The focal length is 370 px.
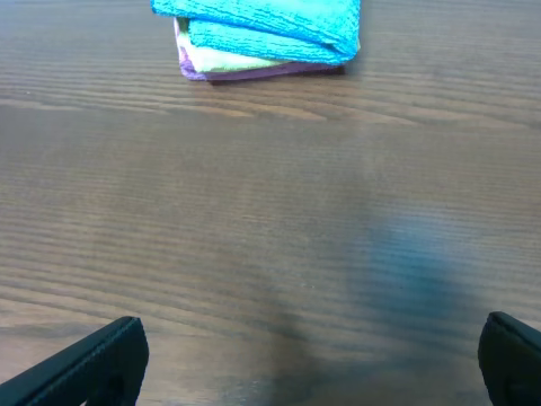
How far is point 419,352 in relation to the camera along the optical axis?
0.183 meters

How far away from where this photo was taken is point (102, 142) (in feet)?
1.016

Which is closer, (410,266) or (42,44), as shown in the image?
(410,266)

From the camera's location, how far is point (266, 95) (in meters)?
0.324

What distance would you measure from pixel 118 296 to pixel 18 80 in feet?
0.914

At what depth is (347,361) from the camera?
0.186 meters

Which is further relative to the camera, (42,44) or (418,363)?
(42,44)

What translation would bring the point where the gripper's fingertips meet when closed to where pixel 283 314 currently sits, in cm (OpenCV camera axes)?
(-0.1, 2.8, 11.0)

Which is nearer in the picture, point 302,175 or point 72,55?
point 302,175

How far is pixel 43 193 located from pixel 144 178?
0.244 ft

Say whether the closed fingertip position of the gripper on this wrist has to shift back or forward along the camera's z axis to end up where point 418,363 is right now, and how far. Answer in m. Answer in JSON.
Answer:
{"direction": "forward", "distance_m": 0.085}

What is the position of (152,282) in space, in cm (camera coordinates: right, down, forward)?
(-7.0, 4.8, 22.8)

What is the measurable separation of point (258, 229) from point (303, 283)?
4.8 centimetres

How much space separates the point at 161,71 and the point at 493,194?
309 mm

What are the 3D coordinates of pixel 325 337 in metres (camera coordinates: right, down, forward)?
(0.030, 0.072, 0.194)

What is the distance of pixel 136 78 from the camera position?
0.359m

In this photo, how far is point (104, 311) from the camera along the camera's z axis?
0.220 m

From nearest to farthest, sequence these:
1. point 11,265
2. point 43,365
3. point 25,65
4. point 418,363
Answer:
point 43,365 → point 418,363 → point 11,265 → point 25,65

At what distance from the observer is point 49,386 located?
6.9 cm

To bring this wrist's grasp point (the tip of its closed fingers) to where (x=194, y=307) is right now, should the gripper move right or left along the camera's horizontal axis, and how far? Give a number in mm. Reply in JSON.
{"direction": "left", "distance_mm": 51}

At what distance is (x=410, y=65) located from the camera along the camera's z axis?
12.87 inches

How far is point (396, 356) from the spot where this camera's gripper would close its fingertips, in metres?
0.115

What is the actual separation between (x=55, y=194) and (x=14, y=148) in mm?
75

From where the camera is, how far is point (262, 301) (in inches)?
8.32

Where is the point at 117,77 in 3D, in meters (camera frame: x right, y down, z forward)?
(-0.145, -0.120, 0.364)

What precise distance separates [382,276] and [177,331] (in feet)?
0.395

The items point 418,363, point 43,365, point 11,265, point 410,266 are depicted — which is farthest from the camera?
point 11,265
